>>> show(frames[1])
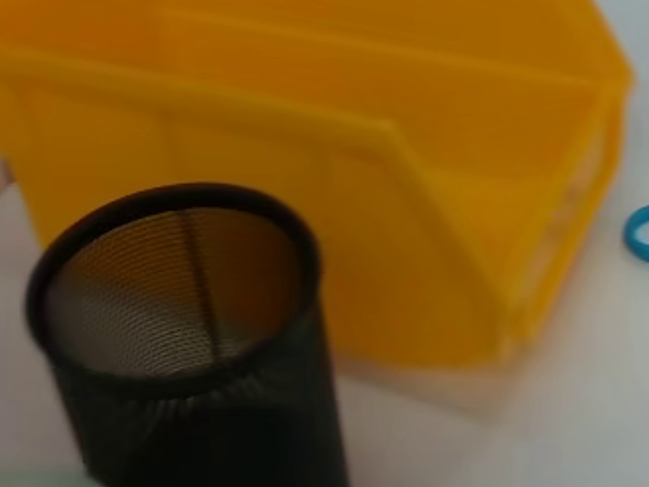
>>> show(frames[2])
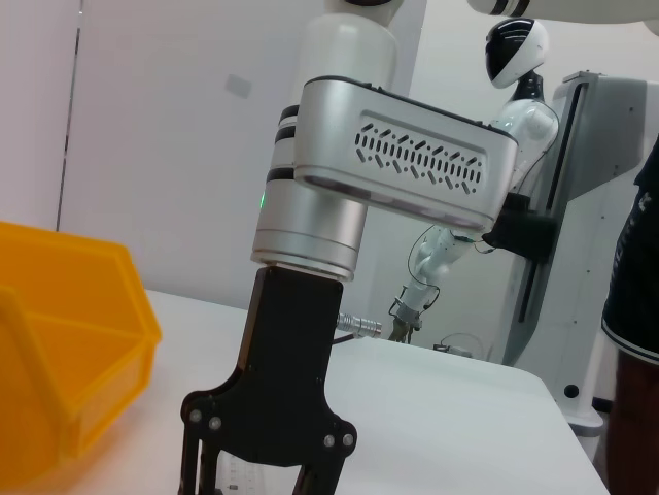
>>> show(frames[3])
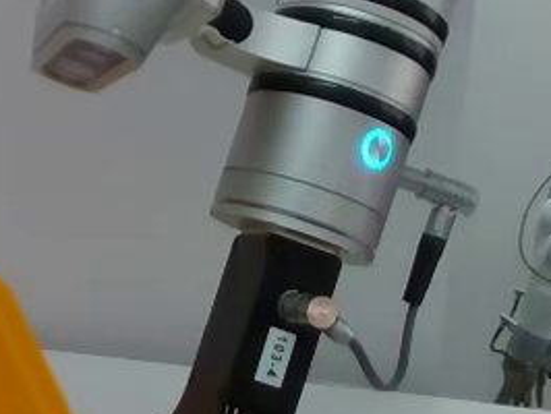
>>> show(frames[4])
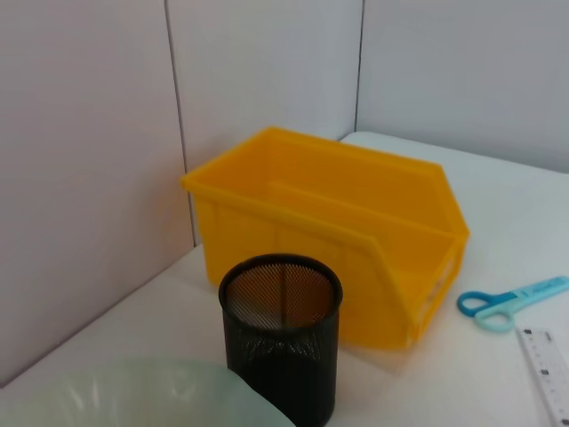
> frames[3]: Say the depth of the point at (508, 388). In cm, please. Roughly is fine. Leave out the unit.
207
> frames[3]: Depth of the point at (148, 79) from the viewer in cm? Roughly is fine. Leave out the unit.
81
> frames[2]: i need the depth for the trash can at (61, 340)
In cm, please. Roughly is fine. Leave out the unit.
43
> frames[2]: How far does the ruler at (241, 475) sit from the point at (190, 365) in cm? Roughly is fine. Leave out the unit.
18
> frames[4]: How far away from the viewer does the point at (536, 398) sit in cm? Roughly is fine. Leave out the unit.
40
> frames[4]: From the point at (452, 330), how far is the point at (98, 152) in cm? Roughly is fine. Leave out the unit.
33
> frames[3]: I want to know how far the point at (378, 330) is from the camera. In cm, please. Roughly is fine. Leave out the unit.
83
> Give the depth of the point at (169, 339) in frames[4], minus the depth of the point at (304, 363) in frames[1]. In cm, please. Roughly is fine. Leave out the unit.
14
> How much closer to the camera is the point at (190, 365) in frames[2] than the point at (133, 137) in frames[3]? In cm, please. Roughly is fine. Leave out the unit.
26
